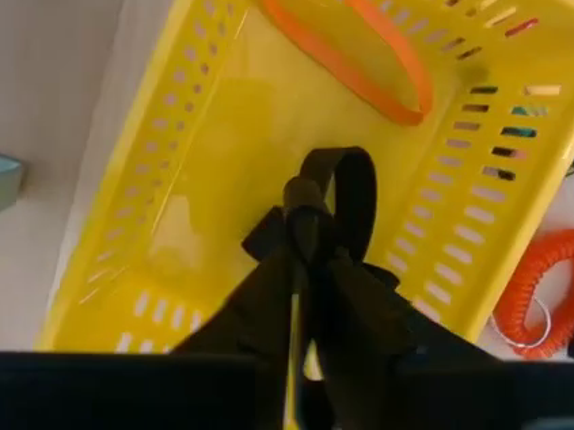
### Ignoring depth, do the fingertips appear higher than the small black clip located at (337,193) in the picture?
No.

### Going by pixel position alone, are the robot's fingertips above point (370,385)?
Yes.

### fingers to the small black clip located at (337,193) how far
roughly 47 millimetres

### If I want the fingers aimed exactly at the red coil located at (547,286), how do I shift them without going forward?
I'd say 109 millimetres right and 44 millimetres down.

